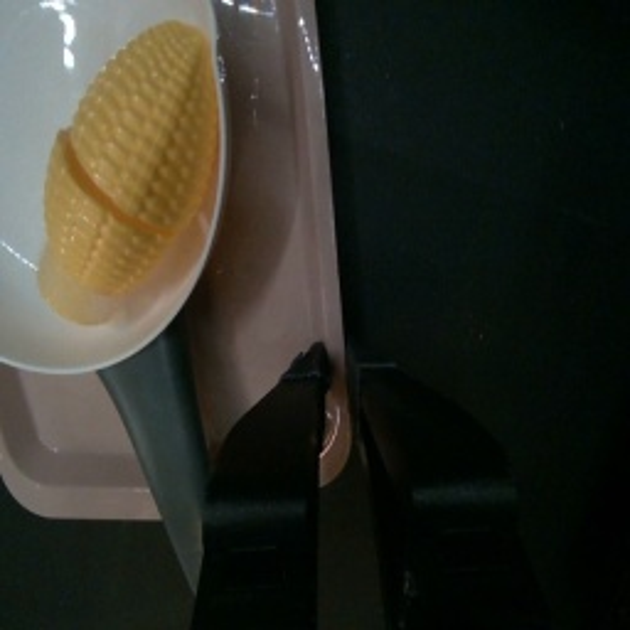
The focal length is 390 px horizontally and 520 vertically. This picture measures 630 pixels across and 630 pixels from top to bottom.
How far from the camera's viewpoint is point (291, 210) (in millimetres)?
139

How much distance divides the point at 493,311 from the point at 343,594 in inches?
4.78

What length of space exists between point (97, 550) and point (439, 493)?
0.607 feet

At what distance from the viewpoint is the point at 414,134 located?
143 mm

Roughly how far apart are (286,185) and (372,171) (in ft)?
0.110

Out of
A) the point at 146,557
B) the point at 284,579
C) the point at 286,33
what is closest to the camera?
the point at 284,579

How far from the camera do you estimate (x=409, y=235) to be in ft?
0.495

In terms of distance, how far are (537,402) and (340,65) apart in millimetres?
129

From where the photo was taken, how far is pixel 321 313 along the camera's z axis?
0.145m

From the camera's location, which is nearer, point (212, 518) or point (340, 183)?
point (212, 518)

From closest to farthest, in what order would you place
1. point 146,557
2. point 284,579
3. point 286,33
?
point 284,579 → point 286,33 → point 146,557

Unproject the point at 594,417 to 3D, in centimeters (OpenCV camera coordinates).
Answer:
(11.7, 3.3, 16.1)

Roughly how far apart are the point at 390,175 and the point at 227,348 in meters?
0.079

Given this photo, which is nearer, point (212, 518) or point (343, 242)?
point (212, 518)

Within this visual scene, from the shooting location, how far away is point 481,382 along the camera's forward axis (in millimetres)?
162

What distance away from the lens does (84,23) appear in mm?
128

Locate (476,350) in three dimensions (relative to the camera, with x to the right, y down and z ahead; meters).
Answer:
(0.066, 0.012, 0.159)

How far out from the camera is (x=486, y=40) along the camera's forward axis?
5.34 inches

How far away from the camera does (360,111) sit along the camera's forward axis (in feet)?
0.467

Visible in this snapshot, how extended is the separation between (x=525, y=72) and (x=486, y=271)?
0.055 metres

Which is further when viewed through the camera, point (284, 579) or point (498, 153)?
point (498, 153)

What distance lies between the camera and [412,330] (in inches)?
6.25

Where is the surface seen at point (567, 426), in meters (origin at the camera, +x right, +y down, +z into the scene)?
(0.106, 0.036, 0.163)
